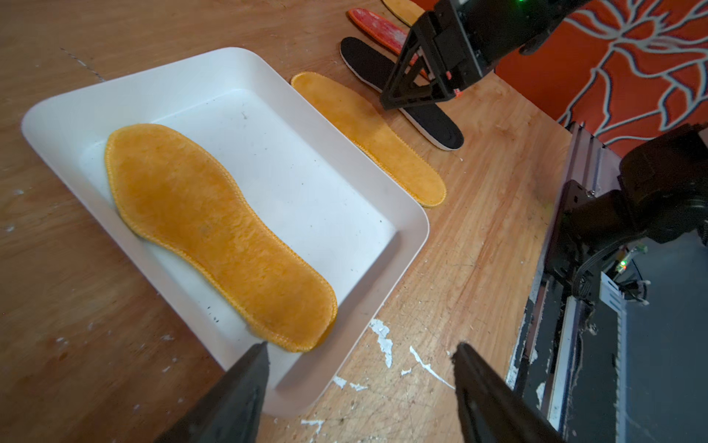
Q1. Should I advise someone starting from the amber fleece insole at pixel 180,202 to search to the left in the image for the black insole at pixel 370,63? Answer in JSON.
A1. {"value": "no"}

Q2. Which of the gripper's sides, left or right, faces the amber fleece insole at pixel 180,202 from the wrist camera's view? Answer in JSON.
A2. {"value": "left"}

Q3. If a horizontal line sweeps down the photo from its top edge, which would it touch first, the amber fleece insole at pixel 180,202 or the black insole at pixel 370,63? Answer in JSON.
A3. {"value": "the black insole"}

